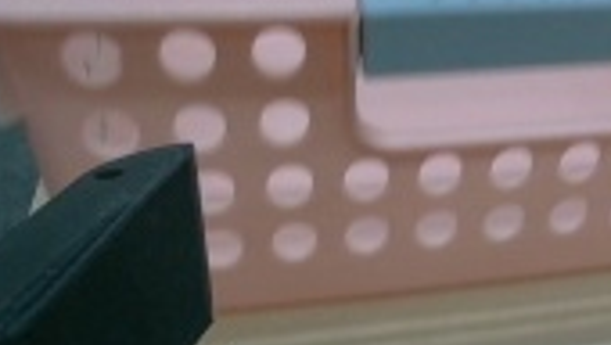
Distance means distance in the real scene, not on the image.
distance the spot at pixel (321, 256) and the spot at pixel (379, 91) Answer: 3.7 in
Along the viewing direction, how far away is the spot at pixel (587, 127)? Answer: 5.9 in
How far away from the viewer does the spot at pixel (379, 91) sit? Answer: 9.8 in
Measure how far the spot at pixel (548, 199) and the spot at pixel (231, 318) are from each other. Answer: 2.9 in
Distance of the spot at pixel (328, 181) from camera < 2.8 in? Answer: nope
